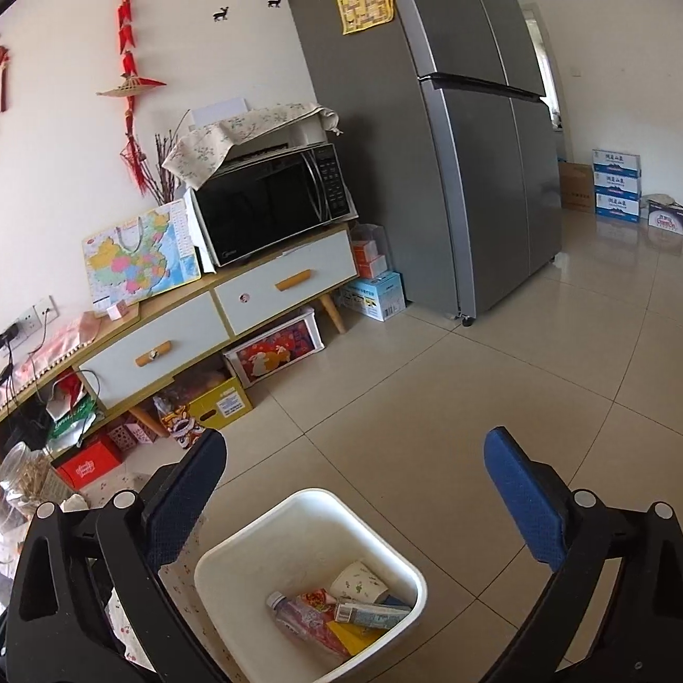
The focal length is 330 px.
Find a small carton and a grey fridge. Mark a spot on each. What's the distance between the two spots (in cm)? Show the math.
Small carton: at (378, 297), depth ≈ 120.1 cm
Grey fridge: at (448, 159), depth ≈ 78.3 cm
Difference across the image ≈ 38.9 cm
Depth difference = 120.1 − 78.3 = 41.8 cm
Distance = √(difference across the image² + depth difference²) = √(38.9² + 41.8²) = 57.1 cm
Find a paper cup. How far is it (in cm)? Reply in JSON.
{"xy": [358, 584], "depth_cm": 43.2}
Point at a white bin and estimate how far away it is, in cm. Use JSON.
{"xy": [299, 546], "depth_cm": 40.2}
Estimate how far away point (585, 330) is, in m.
0.89
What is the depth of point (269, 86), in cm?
94.0
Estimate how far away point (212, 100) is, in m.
0.85
